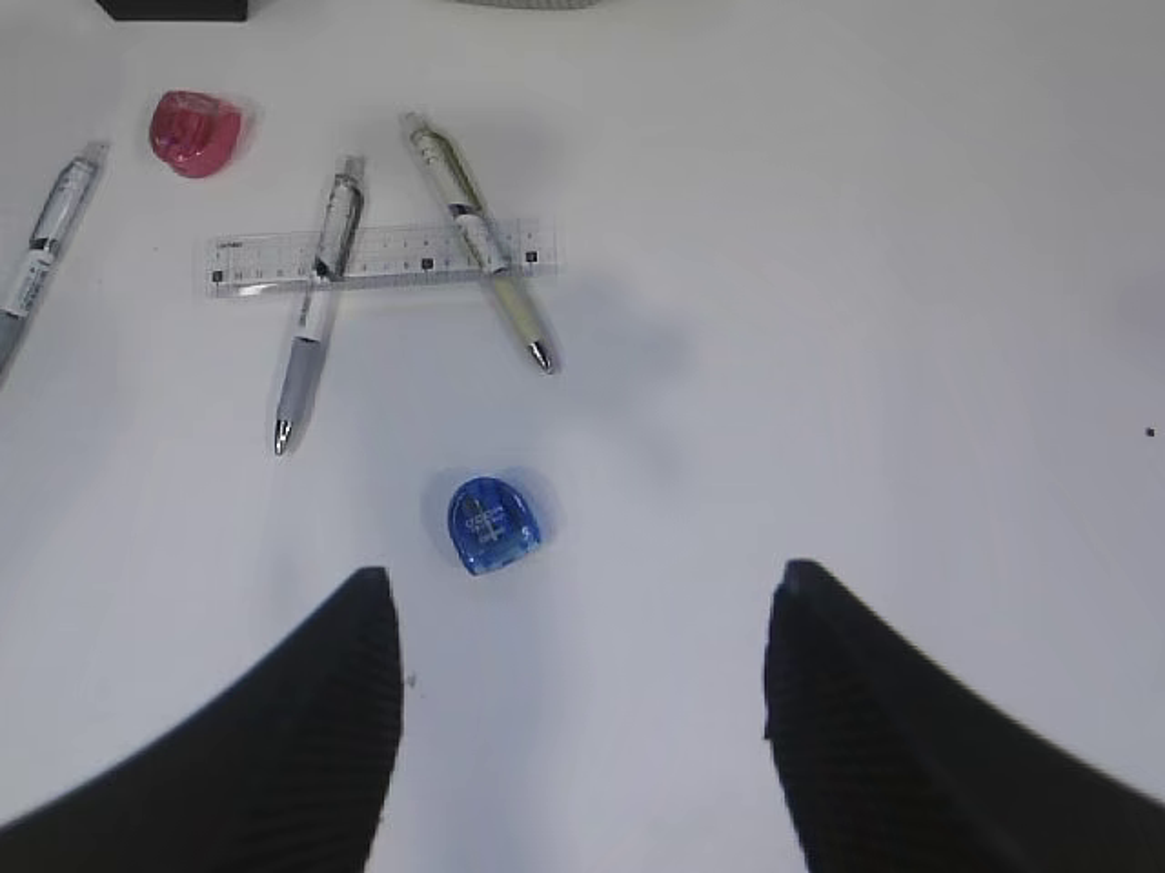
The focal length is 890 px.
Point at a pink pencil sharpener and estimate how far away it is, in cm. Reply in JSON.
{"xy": [195, 128], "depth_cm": 43.4}
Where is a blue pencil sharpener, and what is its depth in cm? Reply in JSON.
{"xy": [492, 519], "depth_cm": 39.3}
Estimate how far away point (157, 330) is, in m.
0.435
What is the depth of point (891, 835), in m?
0.079
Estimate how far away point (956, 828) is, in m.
0.065
